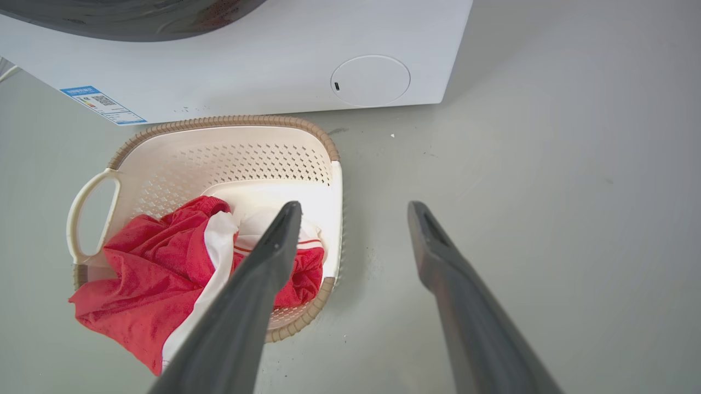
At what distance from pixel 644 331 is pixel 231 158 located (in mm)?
611

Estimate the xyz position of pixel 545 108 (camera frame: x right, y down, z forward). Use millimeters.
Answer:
(323, -143, 435)

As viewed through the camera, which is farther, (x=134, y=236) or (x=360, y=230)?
(x=360, y=230)

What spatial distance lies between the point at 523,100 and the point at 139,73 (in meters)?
0.60

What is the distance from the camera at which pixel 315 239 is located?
0.41 meters

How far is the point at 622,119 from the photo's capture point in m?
0.41

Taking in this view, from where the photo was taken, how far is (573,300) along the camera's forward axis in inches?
13.84

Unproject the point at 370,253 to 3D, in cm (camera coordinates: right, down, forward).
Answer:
(3.3, 8.7, 41.1)

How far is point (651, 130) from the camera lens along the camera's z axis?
0.39m

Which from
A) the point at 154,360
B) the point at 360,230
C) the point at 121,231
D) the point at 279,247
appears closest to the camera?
the point at 279,247

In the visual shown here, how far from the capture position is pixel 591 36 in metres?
0.46

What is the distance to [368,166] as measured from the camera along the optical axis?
0.46 meters

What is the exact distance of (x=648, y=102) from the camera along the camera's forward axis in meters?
0.41

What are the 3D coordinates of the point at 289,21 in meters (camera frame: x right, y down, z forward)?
(-0.065, -0.196, 0.300)

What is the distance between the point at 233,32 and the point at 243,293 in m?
0.34

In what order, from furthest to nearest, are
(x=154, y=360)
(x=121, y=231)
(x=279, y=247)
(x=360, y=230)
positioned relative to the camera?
(x=360, y=230) > (x=121, y=231) > (x=154, y=360) > (x=279, y=247)

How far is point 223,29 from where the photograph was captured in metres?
0.31

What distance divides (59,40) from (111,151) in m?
0.28

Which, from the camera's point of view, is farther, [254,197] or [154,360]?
[254,197]

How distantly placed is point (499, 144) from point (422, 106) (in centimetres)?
14.1

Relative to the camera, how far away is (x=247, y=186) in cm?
46.4

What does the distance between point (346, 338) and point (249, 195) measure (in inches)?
10.81
